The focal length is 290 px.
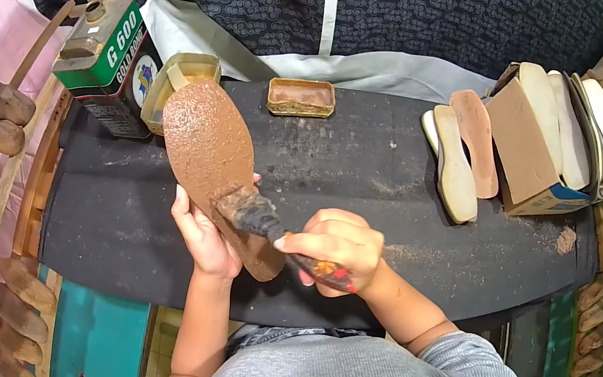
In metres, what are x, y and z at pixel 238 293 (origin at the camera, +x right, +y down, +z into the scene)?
(-0.099, 0.172, 0.441)

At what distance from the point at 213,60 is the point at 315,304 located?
0.496 metres

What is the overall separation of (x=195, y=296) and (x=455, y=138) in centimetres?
55.4

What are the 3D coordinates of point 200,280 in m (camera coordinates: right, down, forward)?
(-0.106, 0.100, 0.286)

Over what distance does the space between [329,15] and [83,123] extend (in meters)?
0.618

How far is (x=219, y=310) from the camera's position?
31.1 cm

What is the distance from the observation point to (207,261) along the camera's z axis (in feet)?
0.887

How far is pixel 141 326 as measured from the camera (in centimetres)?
61.4

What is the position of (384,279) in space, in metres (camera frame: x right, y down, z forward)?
(0.090, 0.098, 0.291)

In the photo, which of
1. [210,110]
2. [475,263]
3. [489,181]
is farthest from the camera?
[489,181]

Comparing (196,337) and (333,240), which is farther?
(196,337)

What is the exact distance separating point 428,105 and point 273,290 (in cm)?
51.4

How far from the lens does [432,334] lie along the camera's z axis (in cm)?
32.4

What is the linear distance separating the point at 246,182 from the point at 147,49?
14.82 inches

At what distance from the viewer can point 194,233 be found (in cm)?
26.2

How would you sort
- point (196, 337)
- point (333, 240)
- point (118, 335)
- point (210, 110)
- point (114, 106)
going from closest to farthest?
point (333, 240), point (210, 110), point (196, 337), point (114, 106), point (118, 335)

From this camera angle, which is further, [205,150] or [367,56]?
[367,56]

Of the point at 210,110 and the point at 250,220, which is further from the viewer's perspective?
the point at 210,110

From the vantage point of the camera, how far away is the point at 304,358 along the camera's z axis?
25.7 centimetres

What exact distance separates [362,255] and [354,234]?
17 millimetres

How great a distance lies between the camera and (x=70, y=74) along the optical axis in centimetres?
29.7

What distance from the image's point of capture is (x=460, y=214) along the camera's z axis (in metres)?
0.476

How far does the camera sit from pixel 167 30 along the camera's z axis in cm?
60.4
